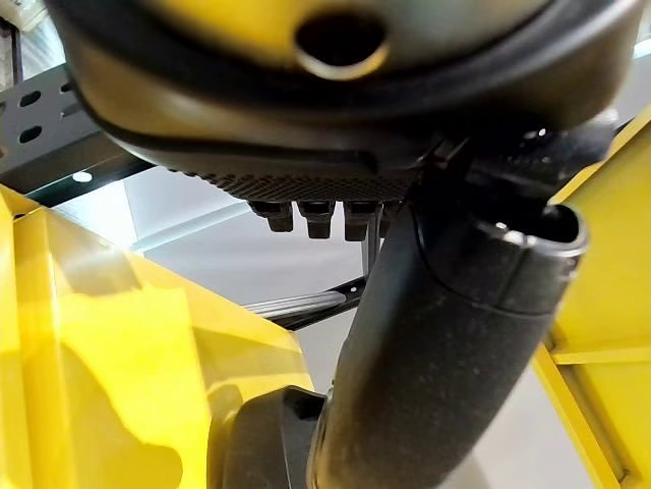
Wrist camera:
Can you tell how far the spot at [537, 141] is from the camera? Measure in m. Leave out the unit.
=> 0.050
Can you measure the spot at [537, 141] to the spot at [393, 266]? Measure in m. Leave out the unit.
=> 0.032
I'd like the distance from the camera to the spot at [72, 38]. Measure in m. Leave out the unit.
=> 0.041
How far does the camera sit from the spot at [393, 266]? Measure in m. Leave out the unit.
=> 0.062
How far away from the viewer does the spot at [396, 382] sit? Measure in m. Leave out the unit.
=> 0.065
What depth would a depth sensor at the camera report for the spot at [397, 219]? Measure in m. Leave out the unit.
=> 0.066
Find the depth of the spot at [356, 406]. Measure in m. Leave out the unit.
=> 0.074
